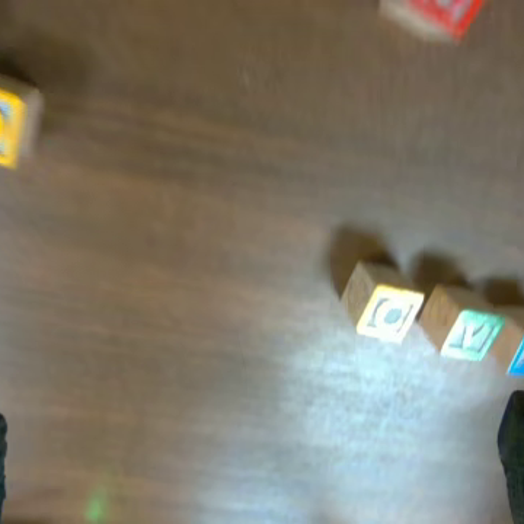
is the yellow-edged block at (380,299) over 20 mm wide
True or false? true
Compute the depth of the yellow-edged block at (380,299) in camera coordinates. 255 mm
